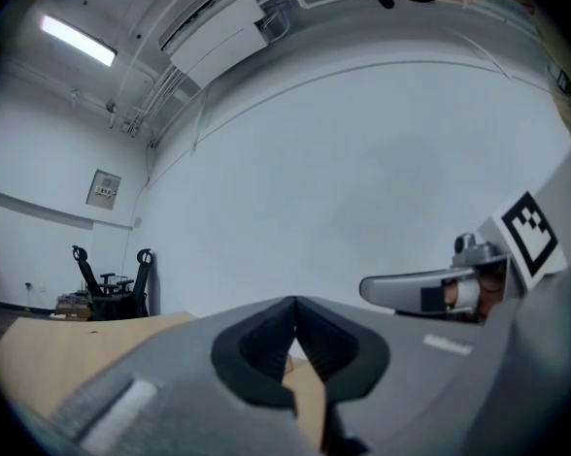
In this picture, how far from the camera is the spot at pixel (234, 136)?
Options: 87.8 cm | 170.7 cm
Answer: 87.8 cm
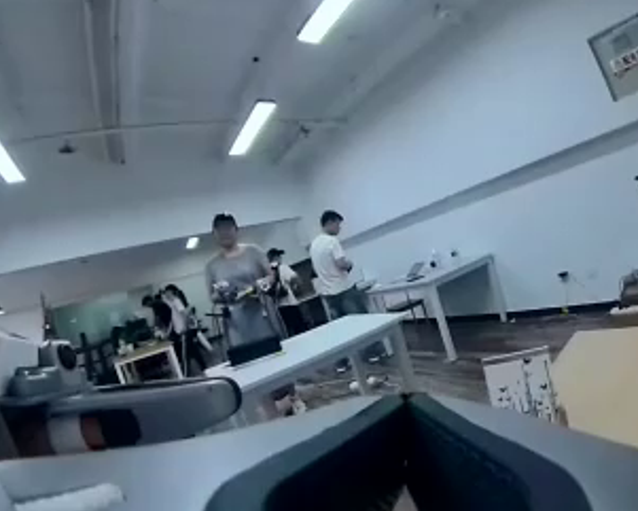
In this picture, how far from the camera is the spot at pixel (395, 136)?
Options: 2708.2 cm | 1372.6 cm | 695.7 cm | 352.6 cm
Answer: 352.6 cm
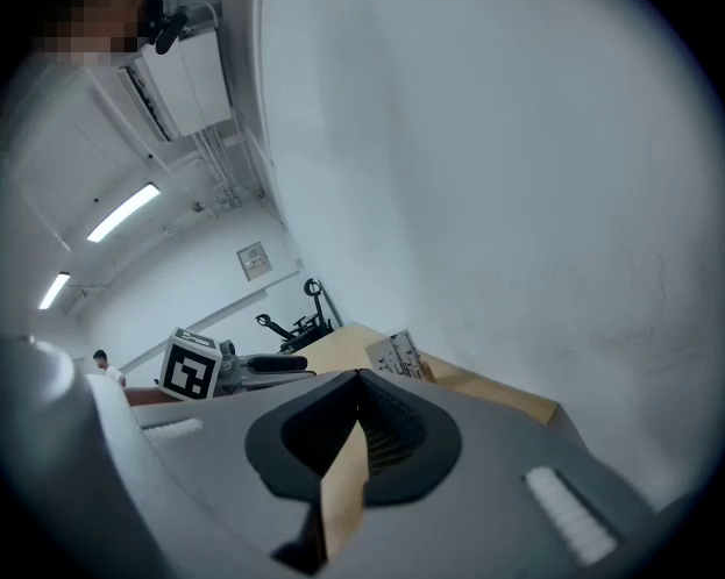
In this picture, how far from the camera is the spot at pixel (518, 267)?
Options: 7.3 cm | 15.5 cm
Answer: 15.5 cm
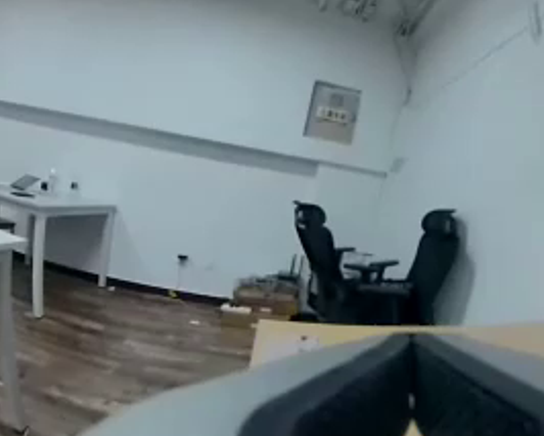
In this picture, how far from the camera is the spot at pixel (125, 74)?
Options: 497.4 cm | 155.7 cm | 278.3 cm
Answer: 278.3 cm
